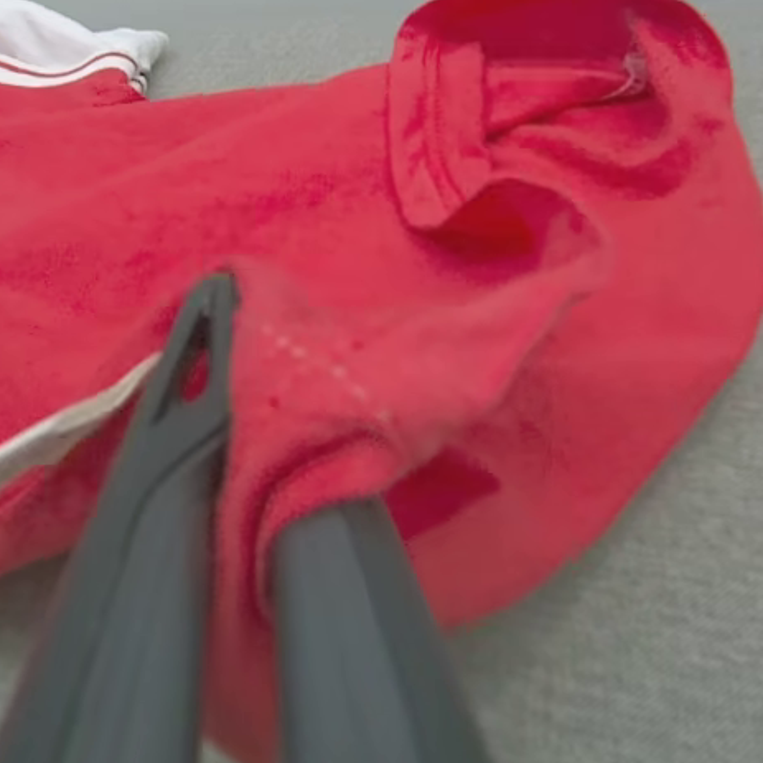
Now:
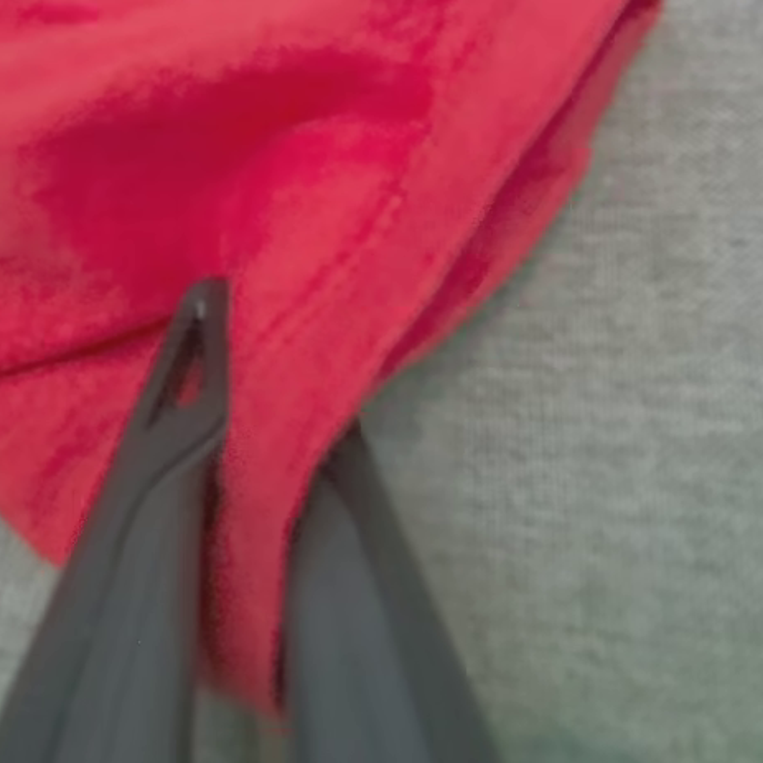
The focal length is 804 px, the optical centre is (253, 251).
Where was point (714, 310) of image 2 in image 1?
out of view
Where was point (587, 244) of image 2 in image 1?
[748, 579]
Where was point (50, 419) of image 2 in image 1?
hidden
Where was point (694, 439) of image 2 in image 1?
out of view
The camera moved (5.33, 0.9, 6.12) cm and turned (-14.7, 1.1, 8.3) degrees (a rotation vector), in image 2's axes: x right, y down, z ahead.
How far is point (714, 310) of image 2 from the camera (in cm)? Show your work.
Match in image 1: out of view, so can't triangulate
Depth by eye ~ 8.4 cm
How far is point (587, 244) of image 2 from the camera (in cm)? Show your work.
Match in image 1: (748, 579)
Lens distortion: too large to triangulate
Depth by eye ~ 9.2 cm
